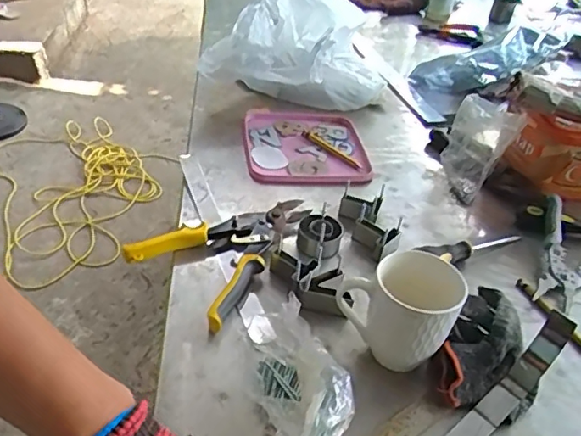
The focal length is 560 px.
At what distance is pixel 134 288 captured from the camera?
166.7 centimetres

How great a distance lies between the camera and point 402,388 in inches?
21.98

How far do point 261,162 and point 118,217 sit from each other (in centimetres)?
118.7

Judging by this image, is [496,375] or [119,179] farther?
[119,179]

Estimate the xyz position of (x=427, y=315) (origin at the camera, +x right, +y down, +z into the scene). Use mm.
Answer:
(122, 86, 498)

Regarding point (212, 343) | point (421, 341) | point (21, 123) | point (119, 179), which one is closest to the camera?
point (421, 341)

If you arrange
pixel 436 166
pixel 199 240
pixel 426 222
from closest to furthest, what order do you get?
1. pixel 199 240
2. pixel 426 222
3. pixel 436 166

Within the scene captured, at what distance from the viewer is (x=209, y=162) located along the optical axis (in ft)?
2.741

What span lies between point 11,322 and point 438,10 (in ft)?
5.082

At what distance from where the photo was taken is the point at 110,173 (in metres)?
2.094

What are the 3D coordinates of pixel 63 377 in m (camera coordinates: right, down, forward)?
(-0.139, 0.097, 0.339)

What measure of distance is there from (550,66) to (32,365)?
2.734ft

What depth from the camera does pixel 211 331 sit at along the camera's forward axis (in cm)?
58.2

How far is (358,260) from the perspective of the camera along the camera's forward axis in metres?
0.724

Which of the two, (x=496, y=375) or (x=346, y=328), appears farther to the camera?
(x=346, y=328)

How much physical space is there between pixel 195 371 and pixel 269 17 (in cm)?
66.4

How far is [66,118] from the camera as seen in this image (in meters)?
2.375

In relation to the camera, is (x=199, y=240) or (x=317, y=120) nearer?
(x=199, y=240)

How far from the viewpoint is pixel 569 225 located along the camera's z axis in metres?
0.795

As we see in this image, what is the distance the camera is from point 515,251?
75.2 cm

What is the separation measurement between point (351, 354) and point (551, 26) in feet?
5.921

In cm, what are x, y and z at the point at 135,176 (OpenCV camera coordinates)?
(-57.7, -15.3, 207.1)

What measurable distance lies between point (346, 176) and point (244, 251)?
9.27 inches
